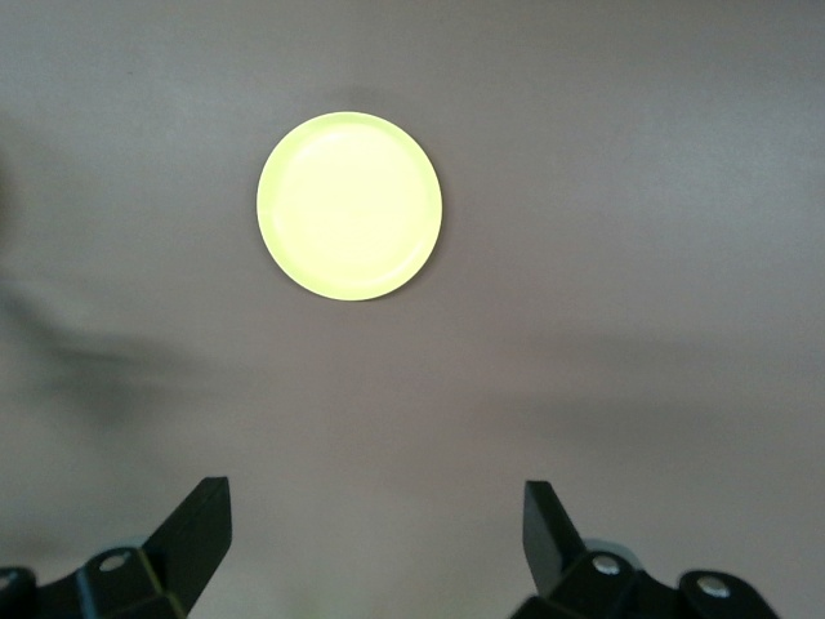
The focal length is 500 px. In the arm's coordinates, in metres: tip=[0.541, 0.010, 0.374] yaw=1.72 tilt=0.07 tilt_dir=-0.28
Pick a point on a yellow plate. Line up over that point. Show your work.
Yellow plate: at (349, 206)
Where the gripper would land: (412, 304)
Error right in the picture ~ -0.062 m
Error up in the picture ~ 0.102 m
Picture right, in the arm's axes = (cos(yaw), sin(yaw)) = (cos(1.72), sin(1.72)) = (-0.149, 0.989)
Picture up, in the arm's axes = (-sin(yaw), cos(yaw)) = (-0.989, -0.149)
Move = error right * picture right + error up * picture up = -0.062 * (-0.149, 0.989) + 0.102 * (-0.989, -0.149) = (-0.092, -0.077) m
New position = tip + move = (0.541, 0.010) + (-0.092, -0.077) = (0.449, -0.067) m
Length of the move = sqrt((-0.092)**2 + (-0.077)**2) = 0.120 m
Lined up already (within 0.02 m)? 0.120 >= 0.02, so no
